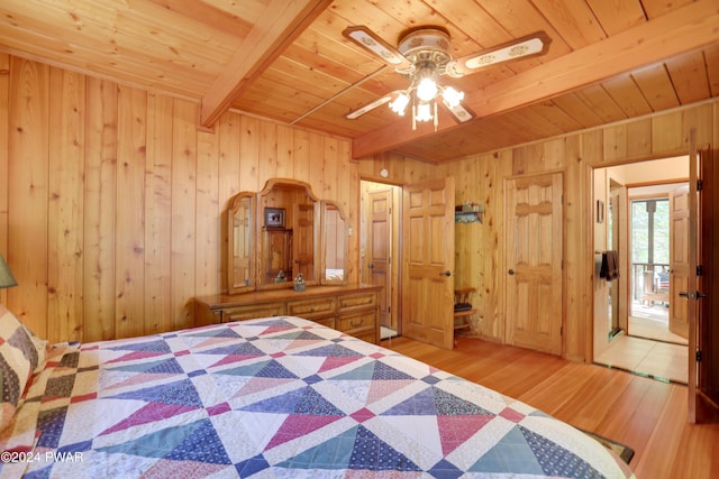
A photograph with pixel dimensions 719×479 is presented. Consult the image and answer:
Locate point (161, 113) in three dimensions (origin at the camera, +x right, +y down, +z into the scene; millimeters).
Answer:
(-1566, -994, 2537)

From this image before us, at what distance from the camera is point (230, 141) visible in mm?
2895

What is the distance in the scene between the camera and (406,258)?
14.3ft

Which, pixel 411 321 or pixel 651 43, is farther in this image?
pixel 411 321

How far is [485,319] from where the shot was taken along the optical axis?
4.23m

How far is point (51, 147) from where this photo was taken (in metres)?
2.12

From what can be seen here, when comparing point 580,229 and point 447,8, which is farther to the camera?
point 580,229

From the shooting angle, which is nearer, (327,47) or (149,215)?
(327,47)

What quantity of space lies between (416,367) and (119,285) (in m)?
2.26

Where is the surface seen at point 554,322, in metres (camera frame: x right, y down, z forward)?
(2.19, 0.93, 3.61)

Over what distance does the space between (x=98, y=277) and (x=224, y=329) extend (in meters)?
1.19

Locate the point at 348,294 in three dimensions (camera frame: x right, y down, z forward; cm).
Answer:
(-11, 54, 317)

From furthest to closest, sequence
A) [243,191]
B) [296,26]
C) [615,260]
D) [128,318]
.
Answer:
[615,260] → [243,191] → [128,318] → [296,26]

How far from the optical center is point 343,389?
3.67ft

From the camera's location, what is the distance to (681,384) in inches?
111

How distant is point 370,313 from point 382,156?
200 centimetres

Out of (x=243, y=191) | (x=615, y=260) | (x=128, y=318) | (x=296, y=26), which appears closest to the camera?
(x=296, y=26)

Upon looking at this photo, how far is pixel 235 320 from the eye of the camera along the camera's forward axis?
8.08ft

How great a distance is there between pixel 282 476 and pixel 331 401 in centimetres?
34

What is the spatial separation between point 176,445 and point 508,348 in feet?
12.8

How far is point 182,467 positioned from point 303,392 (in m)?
0.42

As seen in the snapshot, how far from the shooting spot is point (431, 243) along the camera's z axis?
403 centimetres

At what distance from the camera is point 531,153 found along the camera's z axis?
3812 mm
